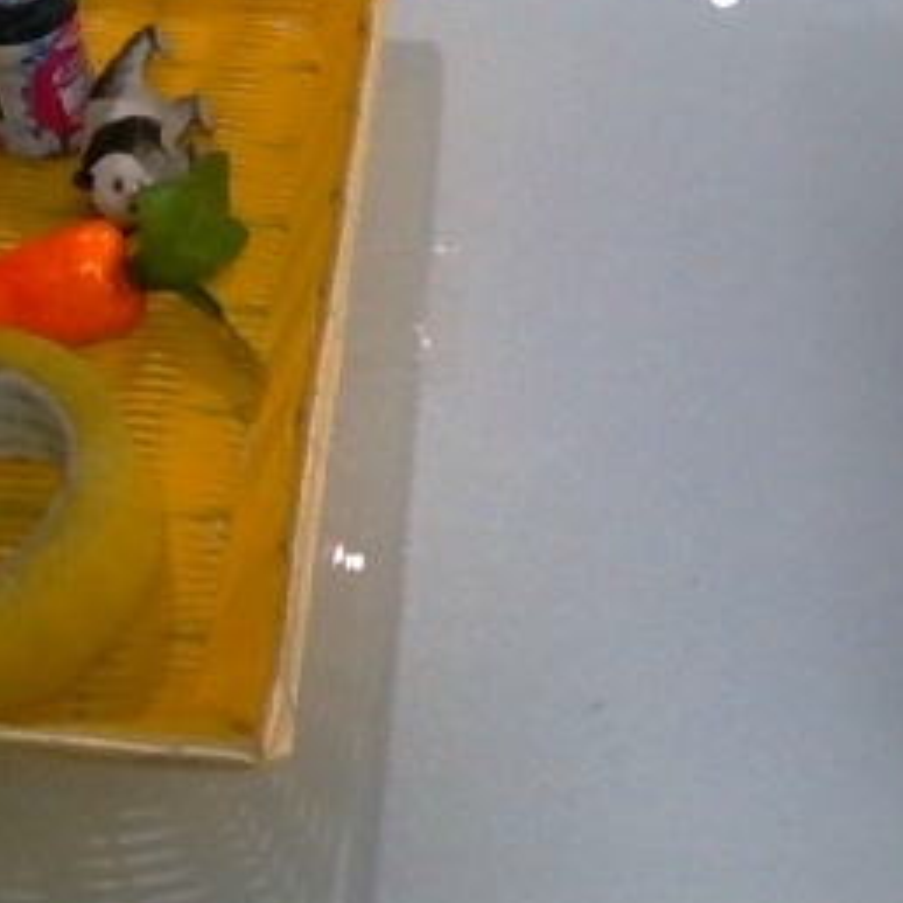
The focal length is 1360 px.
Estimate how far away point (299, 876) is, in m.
0.394
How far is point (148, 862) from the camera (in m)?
0.389
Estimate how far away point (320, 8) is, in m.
0.601
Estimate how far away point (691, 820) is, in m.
0.412
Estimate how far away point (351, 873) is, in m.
0.396
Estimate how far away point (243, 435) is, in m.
0.464
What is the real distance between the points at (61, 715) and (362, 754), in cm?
9.0
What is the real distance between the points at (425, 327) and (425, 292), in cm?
1.6
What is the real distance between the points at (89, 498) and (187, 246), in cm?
12.6
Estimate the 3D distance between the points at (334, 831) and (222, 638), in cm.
6.6
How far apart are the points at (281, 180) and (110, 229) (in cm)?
7.5
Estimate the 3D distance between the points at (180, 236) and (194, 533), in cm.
11.3
